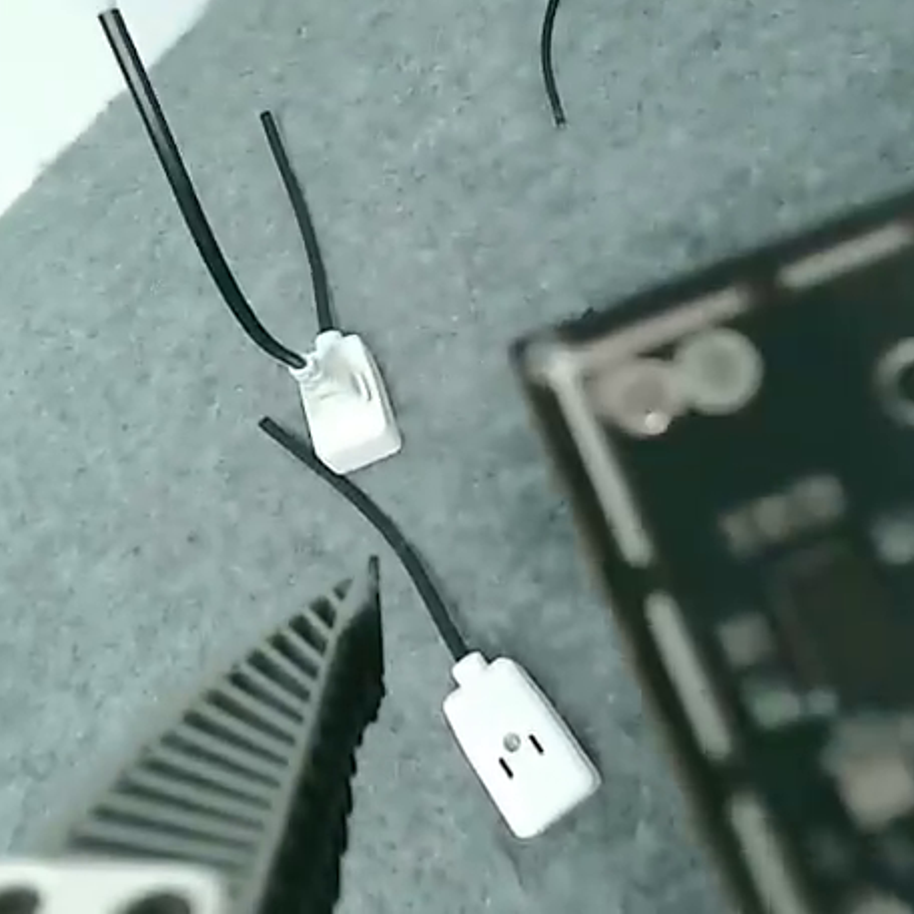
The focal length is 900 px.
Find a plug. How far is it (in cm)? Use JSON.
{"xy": [518, 744], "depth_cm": 27.9}
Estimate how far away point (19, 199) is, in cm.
46.6
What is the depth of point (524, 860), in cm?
28.3
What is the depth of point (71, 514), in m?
0.383
